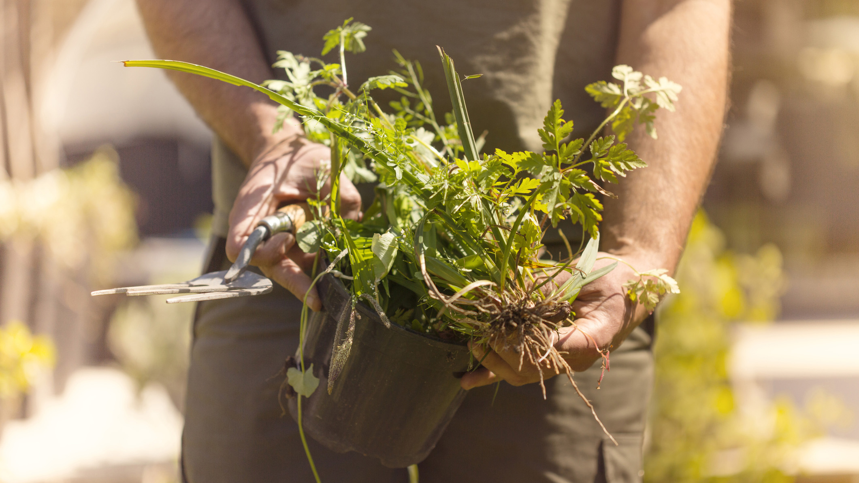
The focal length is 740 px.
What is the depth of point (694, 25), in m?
0.834
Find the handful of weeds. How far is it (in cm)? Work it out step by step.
Pixel: (456, 199)
Endpoints: (125, 62), (675, 285)
Apparent span = sqrt((675 - 125)^2 + (285 - 62)^2) = 593 px
Actual span ≈ 49.9 cm
Distance from the camera = focal length * actual span / apparent span = 740 * 49.9 / 593 = 62.3 cm
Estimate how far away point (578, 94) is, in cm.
86.8
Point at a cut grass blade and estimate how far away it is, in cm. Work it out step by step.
Pixel: (459, 106)
Endpoints: (441, 47), (473, 160)
Apparent span = sqrt((473 - 441)^2 + (160 - 47)^2) = 117 px
Actual span ≈ 9.8 cm
Distance from the camera = focal length * actual span / apparent span = 740 * 9.8 / 117 = 62.0 cm
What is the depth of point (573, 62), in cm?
87.2
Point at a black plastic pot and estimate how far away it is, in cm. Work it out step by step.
Pixel: (380, 384)
Endpoints: (309, 321), (438, 437)
Apparent span = sqrt((438 - 309)^2 + (437 - 321)^2) = 173 px
Actual span ≈ 15.6 cm
Distance from the camera = focal length * actual span / apparent span = 740 * 15.6 / 173 = 66.7 cm
